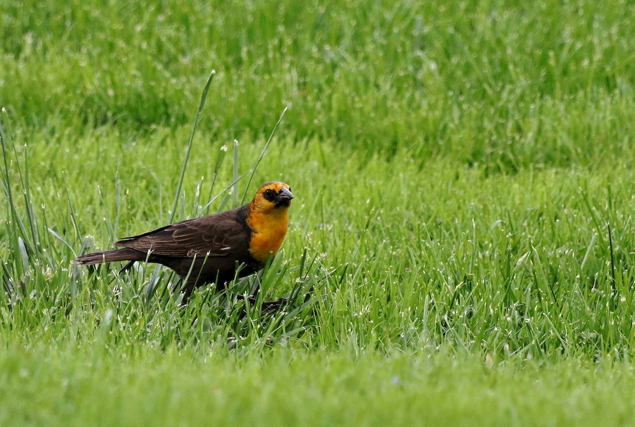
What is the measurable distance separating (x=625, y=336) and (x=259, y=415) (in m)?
4.12

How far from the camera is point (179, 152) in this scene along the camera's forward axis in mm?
14997

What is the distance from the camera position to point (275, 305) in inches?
417

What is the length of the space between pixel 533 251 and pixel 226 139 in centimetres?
520

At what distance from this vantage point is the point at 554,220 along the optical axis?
41.4 ft

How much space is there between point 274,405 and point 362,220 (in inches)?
263

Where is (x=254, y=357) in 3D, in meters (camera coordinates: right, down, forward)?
(-0.28, 0.65, 8.22)

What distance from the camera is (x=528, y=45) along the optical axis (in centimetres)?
1821

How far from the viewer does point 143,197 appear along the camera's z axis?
44.7 ft

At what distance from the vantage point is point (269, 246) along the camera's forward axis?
34.7ft

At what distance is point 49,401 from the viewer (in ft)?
21.4

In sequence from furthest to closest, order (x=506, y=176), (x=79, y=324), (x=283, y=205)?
(x=506, y=176) > (x=283, y=205) > (x=79, y=324)

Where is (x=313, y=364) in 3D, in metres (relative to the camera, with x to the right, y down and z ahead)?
(-0.02, 0.65, 7.87)

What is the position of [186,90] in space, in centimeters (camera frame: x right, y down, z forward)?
(-119, -112, 1666)

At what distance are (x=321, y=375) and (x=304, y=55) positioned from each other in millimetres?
11014

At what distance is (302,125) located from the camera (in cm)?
1618

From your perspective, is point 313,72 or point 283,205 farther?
point 313,72

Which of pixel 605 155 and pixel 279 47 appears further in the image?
pixel 279 47

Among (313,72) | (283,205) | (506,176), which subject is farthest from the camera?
(313,72)

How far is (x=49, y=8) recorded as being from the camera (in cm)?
1935

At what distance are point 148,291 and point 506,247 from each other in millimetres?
2594

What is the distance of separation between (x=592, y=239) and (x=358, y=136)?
205 inches
